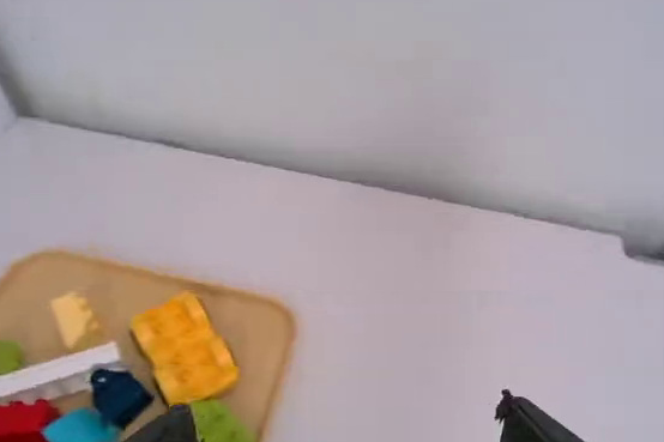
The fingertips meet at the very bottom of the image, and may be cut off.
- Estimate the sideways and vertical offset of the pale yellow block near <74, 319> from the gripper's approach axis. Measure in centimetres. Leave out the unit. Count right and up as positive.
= -21.8, -13.6
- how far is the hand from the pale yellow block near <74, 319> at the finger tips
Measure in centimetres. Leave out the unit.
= 35.2
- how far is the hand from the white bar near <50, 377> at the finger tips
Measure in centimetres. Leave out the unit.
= 32.0
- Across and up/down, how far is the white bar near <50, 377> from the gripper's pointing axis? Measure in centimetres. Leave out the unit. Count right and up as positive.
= -21.1, -15.0
